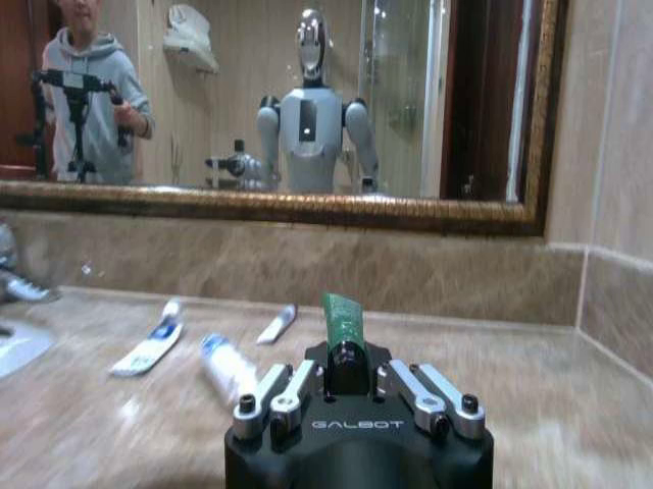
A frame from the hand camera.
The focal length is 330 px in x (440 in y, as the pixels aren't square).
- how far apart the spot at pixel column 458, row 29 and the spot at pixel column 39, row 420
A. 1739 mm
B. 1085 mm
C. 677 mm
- A. 1739 mm
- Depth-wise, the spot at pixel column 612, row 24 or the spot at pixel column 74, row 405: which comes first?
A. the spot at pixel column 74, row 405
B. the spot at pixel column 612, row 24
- A. the spot at pixel column 74, row 405
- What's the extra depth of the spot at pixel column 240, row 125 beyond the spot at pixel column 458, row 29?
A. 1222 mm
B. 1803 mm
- A. 1222 mm
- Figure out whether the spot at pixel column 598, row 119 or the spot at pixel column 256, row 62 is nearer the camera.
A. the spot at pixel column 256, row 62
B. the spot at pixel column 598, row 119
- B. the spot at pixel column 598, row 119
